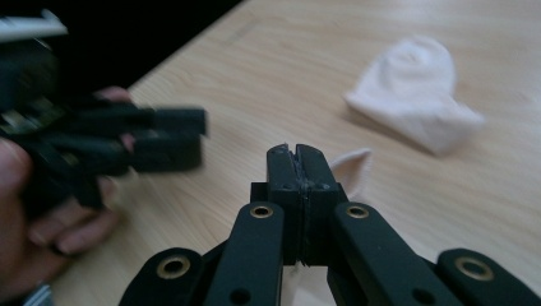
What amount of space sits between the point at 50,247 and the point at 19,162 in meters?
0.10

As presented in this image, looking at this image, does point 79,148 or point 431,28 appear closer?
point 79,148

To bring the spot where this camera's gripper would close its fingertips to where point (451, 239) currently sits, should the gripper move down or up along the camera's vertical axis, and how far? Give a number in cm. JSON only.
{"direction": "down", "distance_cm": 4.6}

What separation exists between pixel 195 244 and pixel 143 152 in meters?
0.10

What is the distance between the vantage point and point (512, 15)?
0.27 m

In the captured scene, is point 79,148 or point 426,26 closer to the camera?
point 79,148

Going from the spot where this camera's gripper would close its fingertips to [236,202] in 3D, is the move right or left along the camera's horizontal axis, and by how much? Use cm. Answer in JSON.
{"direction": "left", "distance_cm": 3.7}

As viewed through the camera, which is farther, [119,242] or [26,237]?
[119,242]

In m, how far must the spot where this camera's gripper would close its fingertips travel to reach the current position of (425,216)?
0.12

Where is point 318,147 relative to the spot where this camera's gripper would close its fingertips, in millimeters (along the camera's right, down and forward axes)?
(33, -11, 131)

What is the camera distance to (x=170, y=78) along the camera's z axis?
399mm

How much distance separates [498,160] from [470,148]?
0.02 meters

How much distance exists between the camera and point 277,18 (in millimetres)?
415

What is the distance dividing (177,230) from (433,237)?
0.19m

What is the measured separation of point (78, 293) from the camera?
22.2 cm

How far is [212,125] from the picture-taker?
0.30 metres

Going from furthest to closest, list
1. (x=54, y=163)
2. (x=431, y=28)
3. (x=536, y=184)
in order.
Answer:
1. (x=431, y=28)
2. (x=536, y=184)
3. (x=54, y=163)

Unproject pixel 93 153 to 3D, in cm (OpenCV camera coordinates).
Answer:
(-10.0, 0.1, 15.6)

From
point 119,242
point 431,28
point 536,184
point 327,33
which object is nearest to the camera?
point 536,184

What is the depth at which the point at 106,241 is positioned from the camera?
0.25m

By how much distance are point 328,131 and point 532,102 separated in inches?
6.02

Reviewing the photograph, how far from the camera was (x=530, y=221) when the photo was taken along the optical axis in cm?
16.2

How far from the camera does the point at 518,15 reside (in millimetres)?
270

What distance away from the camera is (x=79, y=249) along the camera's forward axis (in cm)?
21.9

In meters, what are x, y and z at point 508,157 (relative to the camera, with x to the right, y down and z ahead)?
(0.164, 0.003, 0.189)

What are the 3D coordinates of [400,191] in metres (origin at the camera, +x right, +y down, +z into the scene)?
(0.092, 0.028, 0.196)

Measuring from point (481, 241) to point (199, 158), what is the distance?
17.4 centimetres
